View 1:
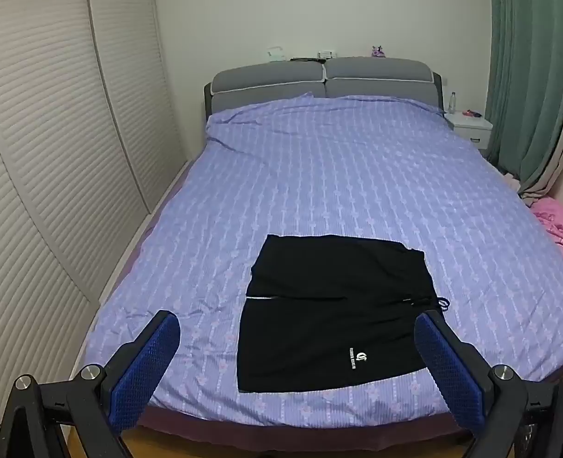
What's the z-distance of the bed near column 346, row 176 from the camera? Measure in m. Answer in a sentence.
The bed near column 346, row 176 lies at roughly 1.16 m from the camera.
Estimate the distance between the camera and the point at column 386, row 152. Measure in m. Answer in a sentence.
Measured from the camera, the point at column 386, row 152 is 1.31 m away.
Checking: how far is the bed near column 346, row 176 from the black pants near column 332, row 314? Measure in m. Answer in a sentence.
The 3D distance between the bed near column 346, row 176 and the black pants near column 332, row 314 comes to 0.67 m.
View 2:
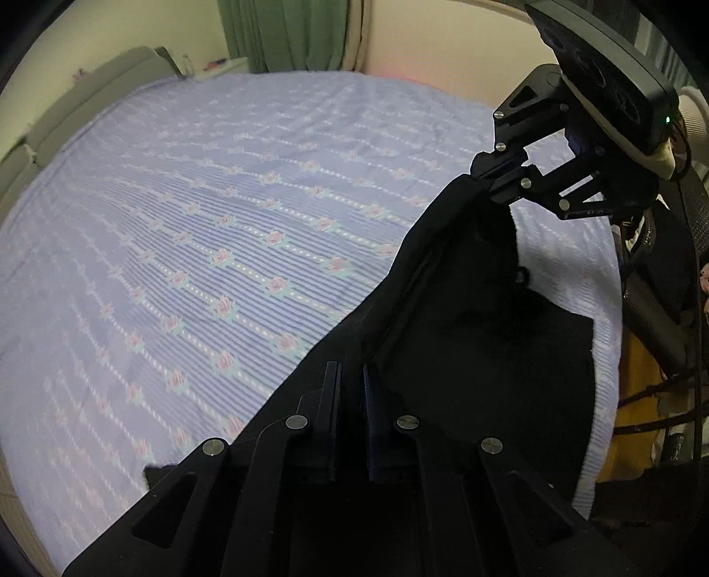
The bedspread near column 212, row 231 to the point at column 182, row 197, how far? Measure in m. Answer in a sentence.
The Euclidean distance from the bedspread near column 212, row 231 to the point at column 182, row 197 measures 0.12 m.
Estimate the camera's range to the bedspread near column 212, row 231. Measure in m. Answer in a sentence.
The z-distance from the camera to the bedspread near column 212, row 231 is 0.32 m.
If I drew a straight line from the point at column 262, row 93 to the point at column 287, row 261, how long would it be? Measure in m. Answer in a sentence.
The distance of the point at column 262, row 93 from the point at column 287, row 261 is about 0.63 m.
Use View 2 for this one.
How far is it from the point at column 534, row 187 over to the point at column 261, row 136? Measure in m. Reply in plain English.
Straight-line distance, the point at column 534, row 187 to the point at column 261, row 136: 0.48 m.
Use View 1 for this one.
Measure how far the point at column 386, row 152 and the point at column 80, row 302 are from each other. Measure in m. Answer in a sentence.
The vector from the point at column 386, row 152 to the point at column 80, row 302 has a length of 1.78 m.
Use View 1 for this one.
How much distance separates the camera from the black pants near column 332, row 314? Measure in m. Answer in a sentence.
The range from the camera to the black pants near column 332, row 314 is 0.67 m.
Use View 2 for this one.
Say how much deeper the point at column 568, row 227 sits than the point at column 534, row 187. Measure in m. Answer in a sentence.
The depth of the point at column 568, row 227 exceeds that of the point at column 534, row 187 by 0.20 m.
